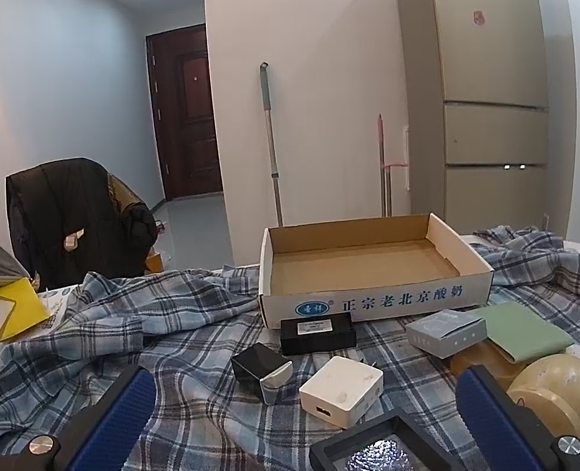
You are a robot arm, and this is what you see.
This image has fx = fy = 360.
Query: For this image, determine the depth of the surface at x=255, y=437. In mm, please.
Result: around 206 mm
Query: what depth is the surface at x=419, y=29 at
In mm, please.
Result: around 1287 mm
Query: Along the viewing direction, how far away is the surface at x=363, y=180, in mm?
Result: around 1770 mm
